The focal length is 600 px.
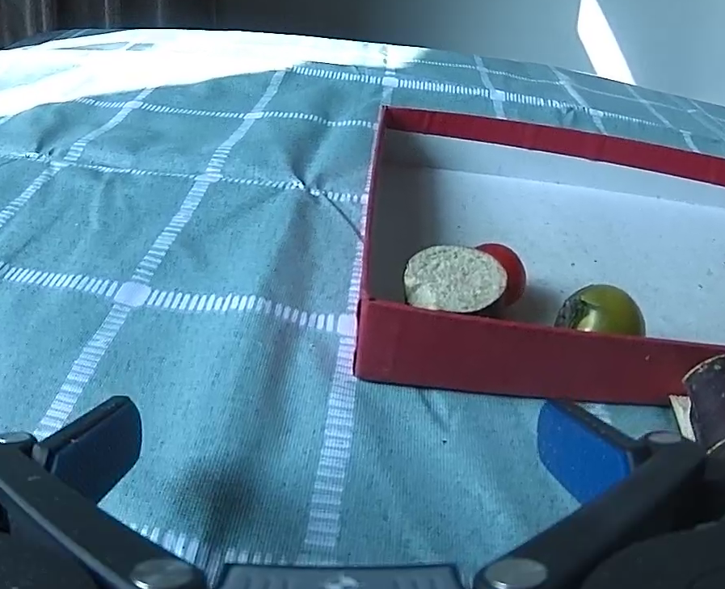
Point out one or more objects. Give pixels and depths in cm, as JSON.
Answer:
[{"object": "shallow red cardboard tray", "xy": [600, 371], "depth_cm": 18.7}, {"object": "bench", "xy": [75, 229], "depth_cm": 25.6}]

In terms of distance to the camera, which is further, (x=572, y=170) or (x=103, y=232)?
(x=572, y=170)

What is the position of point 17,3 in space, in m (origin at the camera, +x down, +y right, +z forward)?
(-0.407, -0.489, 0.680)

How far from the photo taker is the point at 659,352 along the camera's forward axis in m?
0.180

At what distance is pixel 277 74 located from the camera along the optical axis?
0.464m

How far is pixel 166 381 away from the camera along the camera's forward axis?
0.621 ft

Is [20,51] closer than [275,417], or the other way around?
[275,417]

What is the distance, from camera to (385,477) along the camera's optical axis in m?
0.169

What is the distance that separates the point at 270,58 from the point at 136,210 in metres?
0.282

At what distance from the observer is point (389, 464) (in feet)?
0.569

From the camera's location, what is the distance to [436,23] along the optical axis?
108.1 cm

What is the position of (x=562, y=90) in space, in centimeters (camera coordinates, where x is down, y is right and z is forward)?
(-19.2, 19.3, 53.2)

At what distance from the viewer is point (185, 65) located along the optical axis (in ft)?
1.568

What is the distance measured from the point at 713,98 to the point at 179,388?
44.40 inches

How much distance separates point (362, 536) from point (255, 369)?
2.71 inches

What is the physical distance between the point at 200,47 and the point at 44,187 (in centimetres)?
31.3

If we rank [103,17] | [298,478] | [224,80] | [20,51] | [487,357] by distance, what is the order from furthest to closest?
[103,17], [20,51], [224,80], [487,357], [298,478]

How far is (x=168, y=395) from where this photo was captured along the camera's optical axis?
0.184 meters
